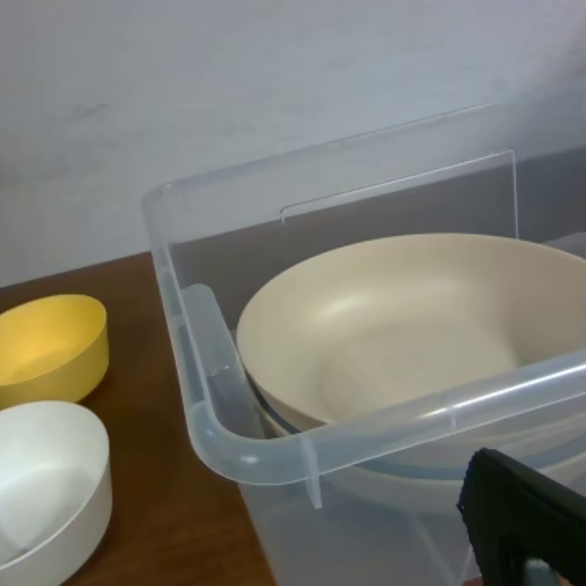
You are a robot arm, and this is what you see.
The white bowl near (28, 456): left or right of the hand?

Left.

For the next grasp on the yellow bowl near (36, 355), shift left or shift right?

Left.

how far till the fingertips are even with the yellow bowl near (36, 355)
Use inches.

12.2 inches.

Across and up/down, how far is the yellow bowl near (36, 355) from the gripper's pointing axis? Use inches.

Left 6.0 inches and down 6.8 inches.

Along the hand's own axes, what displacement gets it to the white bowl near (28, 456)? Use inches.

Left 4.8 inches, down 6.7 inches and forward 7.4 inches.

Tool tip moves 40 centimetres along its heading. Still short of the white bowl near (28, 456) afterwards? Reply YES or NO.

NO.

